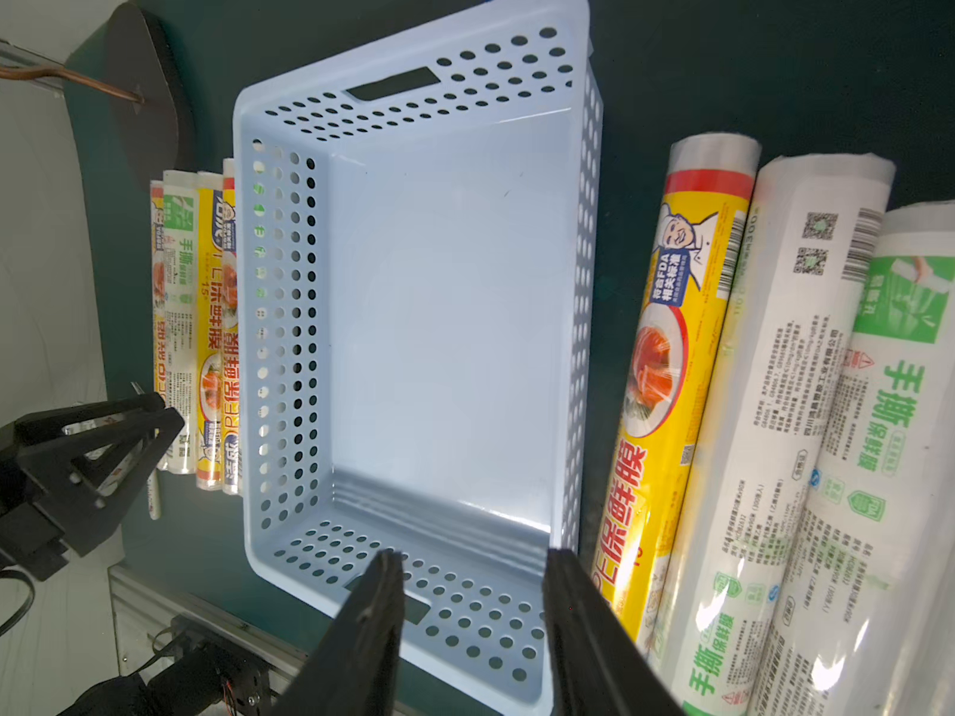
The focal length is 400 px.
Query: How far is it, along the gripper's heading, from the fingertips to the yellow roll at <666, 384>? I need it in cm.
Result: 11.7 cm.
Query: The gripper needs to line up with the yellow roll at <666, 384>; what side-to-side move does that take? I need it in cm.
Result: 10.2 cm right.
